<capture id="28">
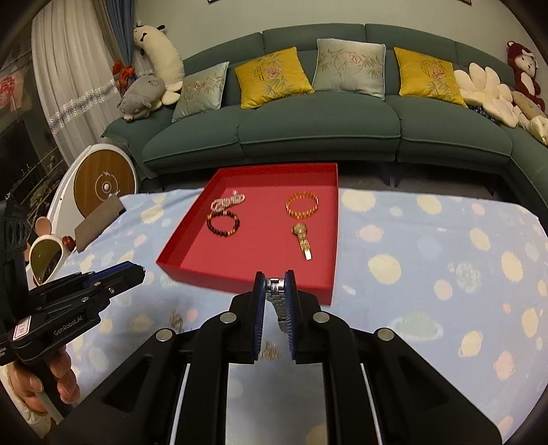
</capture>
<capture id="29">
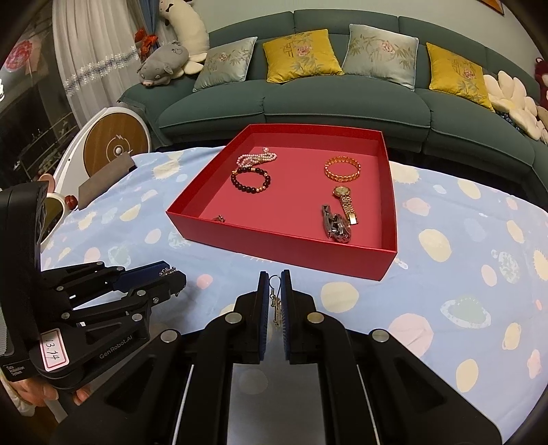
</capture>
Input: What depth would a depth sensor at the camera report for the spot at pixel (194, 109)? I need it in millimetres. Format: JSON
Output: {"result_mm": 933}
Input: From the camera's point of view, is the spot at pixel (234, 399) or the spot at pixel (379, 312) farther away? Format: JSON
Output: {"result": "spot at pixel (379, 312)"}
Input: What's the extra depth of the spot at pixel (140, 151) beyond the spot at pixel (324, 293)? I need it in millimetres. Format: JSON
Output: {"result_mm": 857}
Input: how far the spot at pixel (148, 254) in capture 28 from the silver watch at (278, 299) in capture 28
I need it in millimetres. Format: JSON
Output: {"result_mm": 333}
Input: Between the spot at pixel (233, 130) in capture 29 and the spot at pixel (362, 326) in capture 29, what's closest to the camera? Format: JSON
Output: {"result": "spot at pixel (362, 326) in capture 29"}
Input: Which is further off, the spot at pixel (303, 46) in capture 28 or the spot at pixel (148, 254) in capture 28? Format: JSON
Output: {"result": "spot at pixel (303, 46) in capture 28"}
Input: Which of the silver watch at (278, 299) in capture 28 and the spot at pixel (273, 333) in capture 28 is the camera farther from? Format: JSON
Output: {"result": "spot at pixel (273, 333) in capture 28"}
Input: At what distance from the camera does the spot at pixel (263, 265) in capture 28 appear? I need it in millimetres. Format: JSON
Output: {"result_mm": 291}
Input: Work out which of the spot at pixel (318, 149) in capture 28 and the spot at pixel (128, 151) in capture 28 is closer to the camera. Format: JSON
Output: {"result": "spot at pixel (318, 149) in capture 28"}
